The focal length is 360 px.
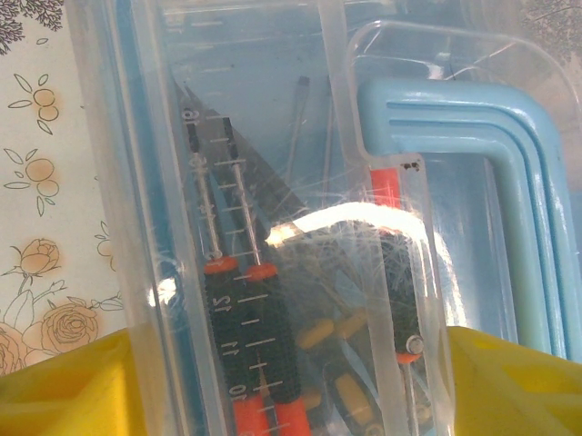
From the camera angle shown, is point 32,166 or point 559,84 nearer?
point 32,166

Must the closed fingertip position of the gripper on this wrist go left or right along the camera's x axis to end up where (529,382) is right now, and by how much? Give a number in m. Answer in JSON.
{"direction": "right", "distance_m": 0.046}

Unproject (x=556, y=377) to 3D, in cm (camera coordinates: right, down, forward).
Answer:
(5.1, 3.1, 6.8)

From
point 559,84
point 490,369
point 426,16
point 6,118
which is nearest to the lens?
point 490,369

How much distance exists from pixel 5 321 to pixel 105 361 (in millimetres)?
147

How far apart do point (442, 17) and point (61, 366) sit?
0.28 m

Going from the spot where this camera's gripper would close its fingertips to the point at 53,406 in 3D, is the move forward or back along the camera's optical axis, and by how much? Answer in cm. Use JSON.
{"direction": "back", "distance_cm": 3.4}

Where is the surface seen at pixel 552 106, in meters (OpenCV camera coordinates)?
(0.194, -0.084, 0.263)

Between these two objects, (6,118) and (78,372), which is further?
(6,118)

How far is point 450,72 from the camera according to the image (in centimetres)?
24.2

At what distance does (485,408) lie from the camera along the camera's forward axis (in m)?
0.07

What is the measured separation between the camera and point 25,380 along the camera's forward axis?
0.07 meters

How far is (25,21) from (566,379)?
0.830 feet

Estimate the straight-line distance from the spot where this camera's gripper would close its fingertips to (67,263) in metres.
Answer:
0.15

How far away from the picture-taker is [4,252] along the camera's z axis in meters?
0.17

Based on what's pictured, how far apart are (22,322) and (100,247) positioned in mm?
52

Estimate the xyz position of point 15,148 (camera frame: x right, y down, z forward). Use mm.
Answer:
(-140, -35, 176)

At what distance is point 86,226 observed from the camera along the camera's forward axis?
18.5 centimetres

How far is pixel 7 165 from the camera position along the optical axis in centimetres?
17.6

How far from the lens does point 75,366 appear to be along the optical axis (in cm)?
7.3

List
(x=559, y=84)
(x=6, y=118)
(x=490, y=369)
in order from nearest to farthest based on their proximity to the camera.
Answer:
(x=490, y=369) < (x=6, y=118) < (x=559, y=84)

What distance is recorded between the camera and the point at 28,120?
0.583 ft

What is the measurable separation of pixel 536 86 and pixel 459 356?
268 mm

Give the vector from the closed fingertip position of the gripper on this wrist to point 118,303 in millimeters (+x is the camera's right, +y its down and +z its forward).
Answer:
(-96, 11, 95)

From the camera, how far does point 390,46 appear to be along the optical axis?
9.02 inches

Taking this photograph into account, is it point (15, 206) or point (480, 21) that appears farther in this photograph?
point (480, 21)
